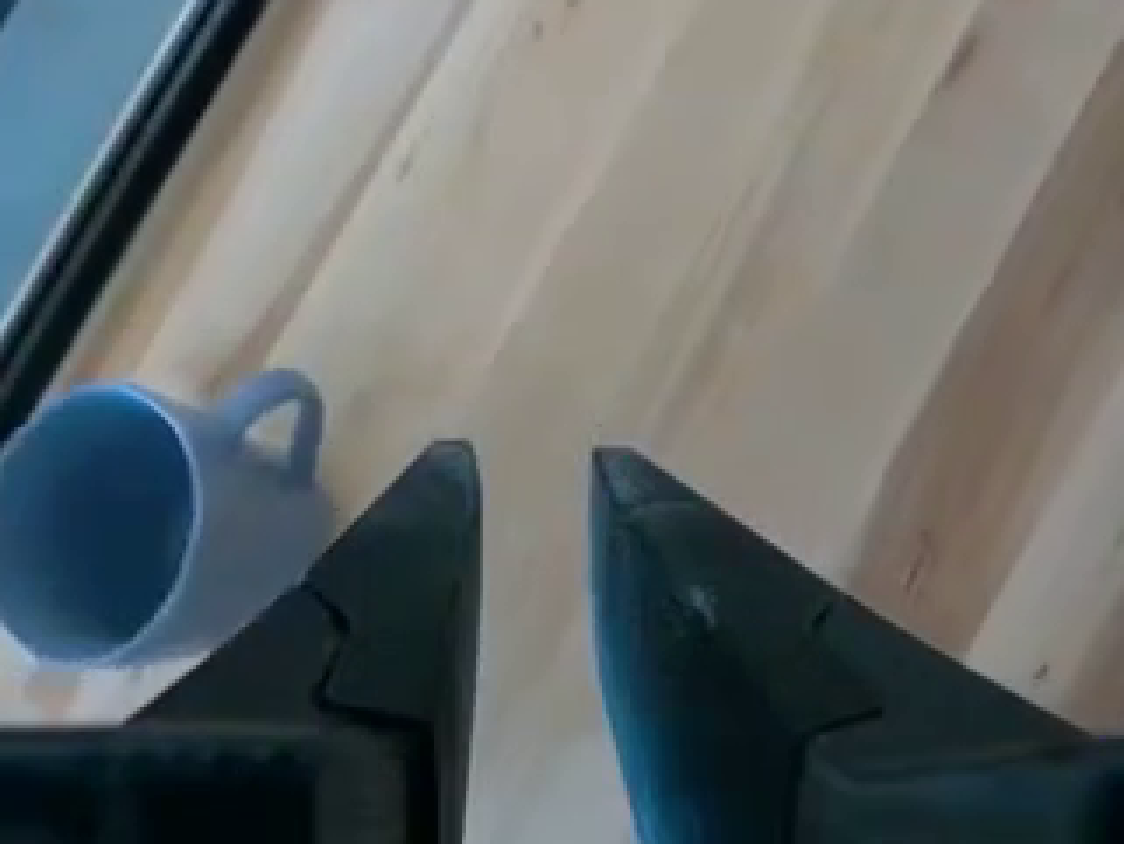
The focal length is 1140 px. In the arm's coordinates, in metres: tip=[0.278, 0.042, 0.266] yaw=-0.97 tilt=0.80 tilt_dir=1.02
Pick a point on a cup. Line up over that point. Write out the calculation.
Cup: pixel (159, 527)
Spot straight below the gripper: (825, 671)
Gap right in the picture ≈ -0.235 m
Gap up in the picture ≈ 0.058 m
Picture right, in the arm's axes = (cos(yaw), sin(yaw)) = (cos(-0.97), sin(-0.97)) = (0.565, -0.825)
Picture up, in the arm's axes = (-sin(yaw), cos(yaw)) = (0.825, 0.565)
Move = gap right * picture right + gap up * picture up = -0.235 * (0.565, -0.825) + 0.058 * (0.825, 0.565) = (-0.085, 0.227) m
New position = tip + move = (0.278, 0.042) + (-0.085, 0.227) = (0.193, 0.269) m
Distance to move = sqrt((-0.085)^2 + 0.227^2) = 0.242 m
Lined up to begin with (within 0.02 m)? 0.242 >= 0.02, so no
